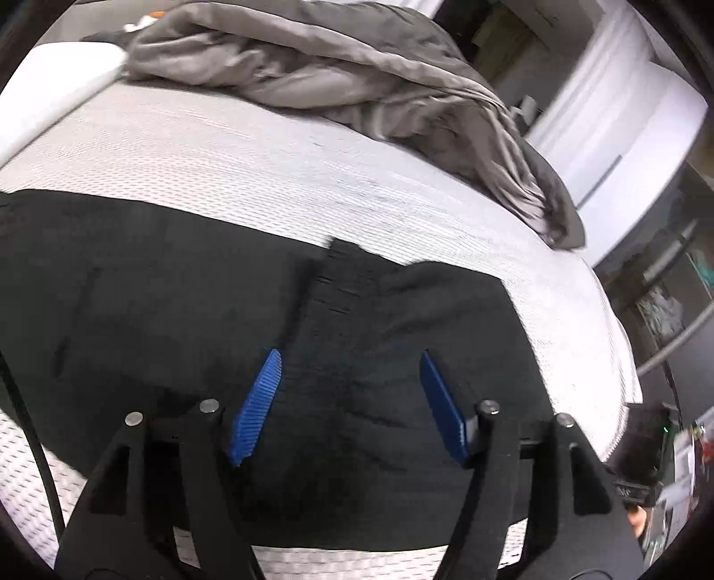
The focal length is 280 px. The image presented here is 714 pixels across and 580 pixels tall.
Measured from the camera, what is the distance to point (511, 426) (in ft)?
0.21

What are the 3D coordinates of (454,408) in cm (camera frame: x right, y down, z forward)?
(3.2, 3.9, 7.7)

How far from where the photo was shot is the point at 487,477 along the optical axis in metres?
0.05

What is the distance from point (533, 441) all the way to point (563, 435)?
0.033 ft

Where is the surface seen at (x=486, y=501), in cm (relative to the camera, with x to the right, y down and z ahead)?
(2.9, 4.8, 4.2)

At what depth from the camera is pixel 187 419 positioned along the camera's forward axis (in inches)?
2.61

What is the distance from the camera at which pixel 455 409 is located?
77mm

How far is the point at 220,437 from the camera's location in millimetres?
65

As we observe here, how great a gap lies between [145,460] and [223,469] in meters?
0.03

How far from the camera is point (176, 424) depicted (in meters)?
0.06

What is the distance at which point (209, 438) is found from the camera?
6.1 centimetres

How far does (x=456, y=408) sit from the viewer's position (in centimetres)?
7.7

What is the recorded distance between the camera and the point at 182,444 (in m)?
0.06

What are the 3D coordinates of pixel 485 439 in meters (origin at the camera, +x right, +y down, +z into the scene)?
(0.038, 0.045, 0.064)
